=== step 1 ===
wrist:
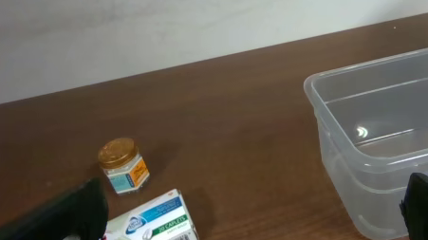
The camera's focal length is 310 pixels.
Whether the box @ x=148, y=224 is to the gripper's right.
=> No
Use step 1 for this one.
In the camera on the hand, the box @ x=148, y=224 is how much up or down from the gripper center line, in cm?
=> Down by 15.0 cm
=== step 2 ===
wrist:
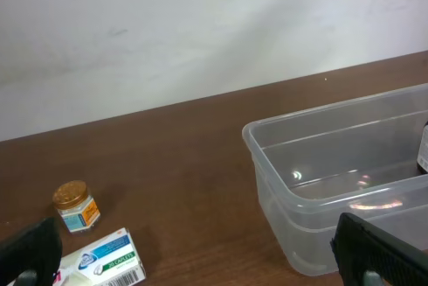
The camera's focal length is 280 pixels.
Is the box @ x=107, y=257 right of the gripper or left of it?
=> Left
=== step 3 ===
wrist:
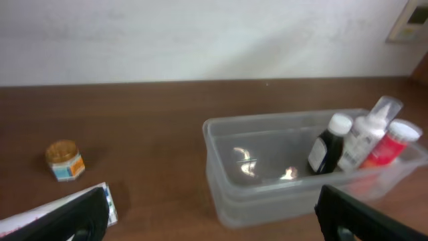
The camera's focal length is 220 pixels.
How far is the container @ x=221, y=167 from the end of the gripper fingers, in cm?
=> 16.2 cm
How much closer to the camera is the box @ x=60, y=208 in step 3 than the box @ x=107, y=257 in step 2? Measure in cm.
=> 18.7 cm
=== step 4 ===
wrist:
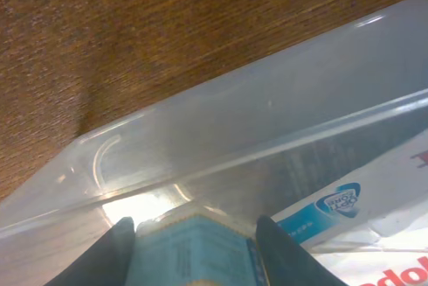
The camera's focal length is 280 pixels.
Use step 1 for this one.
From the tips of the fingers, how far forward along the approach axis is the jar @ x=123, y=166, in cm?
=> 17.3 cm
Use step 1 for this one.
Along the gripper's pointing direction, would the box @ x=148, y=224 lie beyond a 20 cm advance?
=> No
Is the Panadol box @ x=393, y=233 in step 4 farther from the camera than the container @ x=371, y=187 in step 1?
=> No
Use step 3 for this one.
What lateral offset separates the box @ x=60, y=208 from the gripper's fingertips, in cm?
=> Left by 5.2 cm
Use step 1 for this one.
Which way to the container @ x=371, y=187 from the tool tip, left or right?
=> Right
